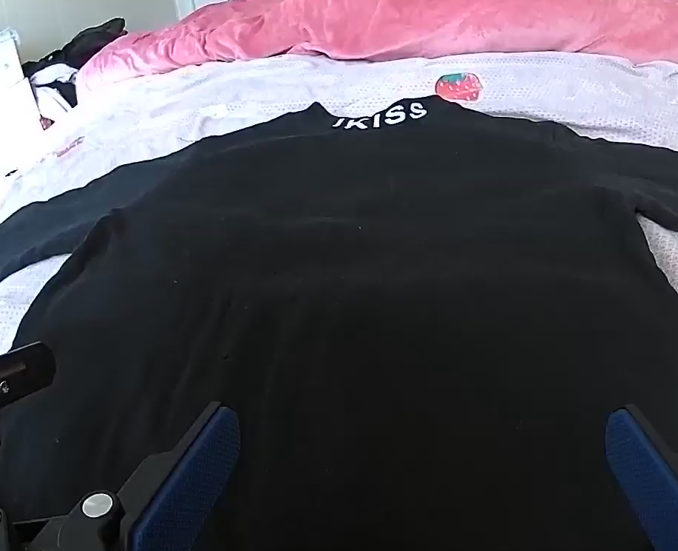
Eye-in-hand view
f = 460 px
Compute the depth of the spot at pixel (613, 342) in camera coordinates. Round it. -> About 0.18 meters.
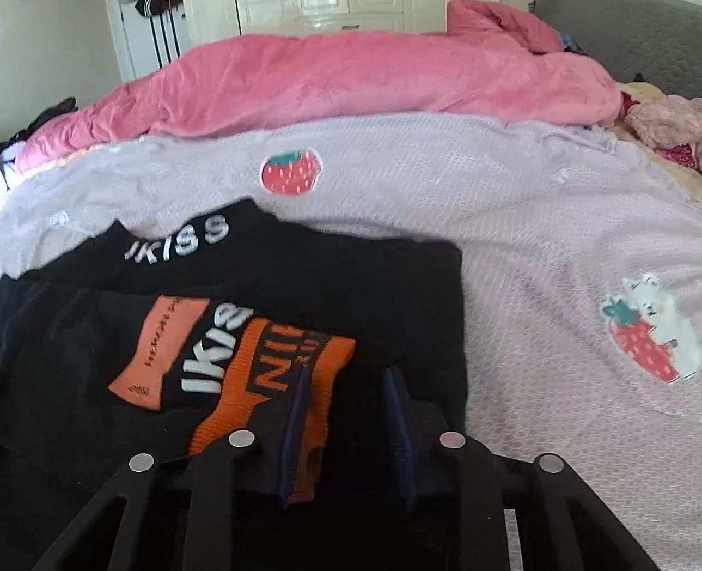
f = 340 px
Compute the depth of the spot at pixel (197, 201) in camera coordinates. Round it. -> About 0.28 meters.
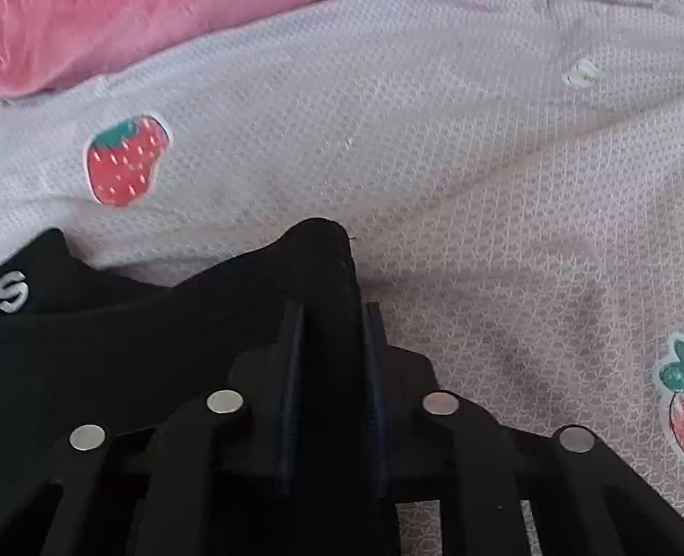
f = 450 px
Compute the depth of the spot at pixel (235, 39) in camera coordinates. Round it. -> About 0.28 meters.
